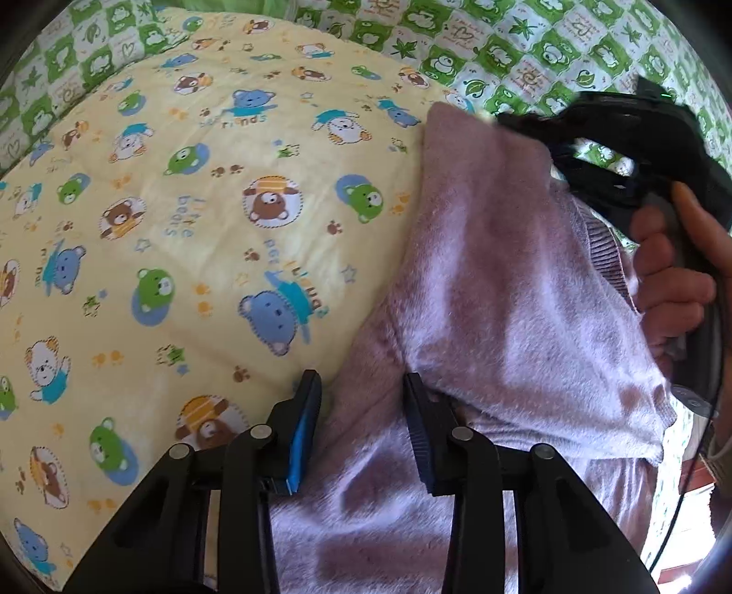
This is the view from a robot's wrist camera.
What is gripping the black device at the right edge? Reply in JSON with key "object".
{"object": "human hand"}

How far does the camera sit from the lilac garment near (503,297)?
Approximately 13.7 centimetres.

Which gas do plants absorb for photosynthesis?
Carbon dioxide

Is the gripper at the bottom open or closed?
The gripper is open.

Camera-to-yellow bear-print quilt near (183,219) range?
Approximately 12.5 centimetres.

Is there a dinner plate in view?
No, there isn't.

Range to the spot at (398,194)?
Approximately 16.0 centimetres.

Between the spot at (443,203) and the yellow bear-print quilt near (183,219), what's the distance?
Approximately 14.5 centimetres.

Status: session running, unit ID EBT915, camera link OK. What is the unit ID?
The unit ID is EBT915.

